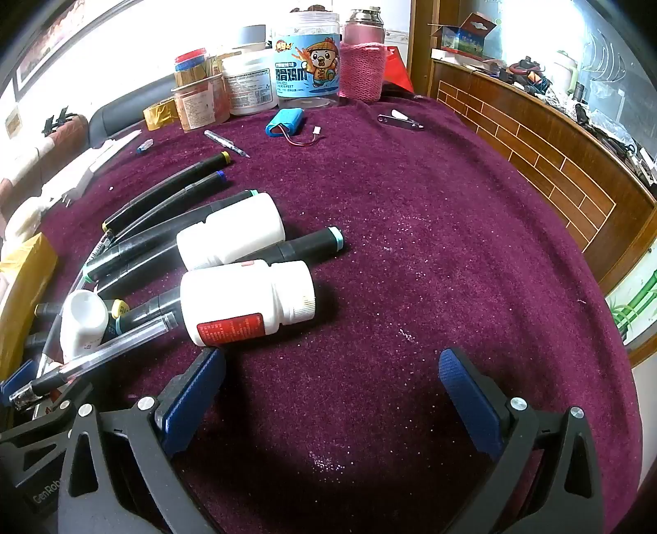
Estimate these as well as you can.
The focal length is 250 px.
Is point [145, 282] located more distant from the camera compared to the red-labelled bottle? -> Yes.
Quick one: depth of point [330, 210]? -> 175 mm.
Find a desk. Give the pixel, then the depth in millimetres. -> [431, 247], 155 mm
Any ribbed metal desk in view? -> No.
